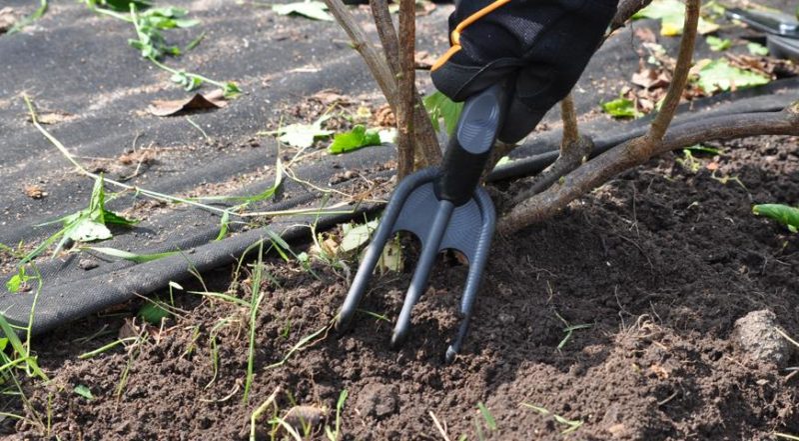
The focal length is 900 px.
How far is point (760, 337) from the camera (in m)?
1.875
